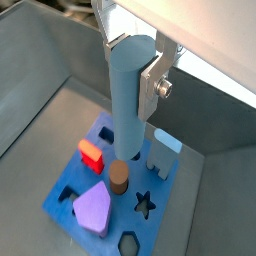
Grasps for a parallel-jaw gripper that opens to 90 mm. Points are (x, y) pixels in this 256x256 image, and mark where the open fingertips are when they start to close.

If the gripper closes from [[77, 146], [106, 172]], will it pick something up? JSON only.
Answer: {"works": true}

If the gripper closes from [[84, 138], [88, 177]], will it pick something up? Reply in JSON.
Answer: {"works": true}

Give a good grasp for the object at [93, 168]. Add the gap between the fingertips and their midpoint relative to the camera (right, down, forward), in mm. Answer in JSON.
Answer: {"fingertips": [[77, 147], [106, 169]], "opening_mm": 80, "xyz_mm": [-76, 52, 353]}

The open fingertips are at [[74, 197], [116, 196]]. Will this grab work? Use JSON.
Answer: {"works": true}

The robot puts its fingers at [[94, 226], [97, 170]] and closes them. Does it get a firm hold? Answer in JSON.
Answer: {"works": false, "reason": "finger_hits_object"}

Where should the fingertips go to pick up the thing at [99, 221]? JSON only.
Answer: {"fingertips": [[75, 233], [116, 198]]}

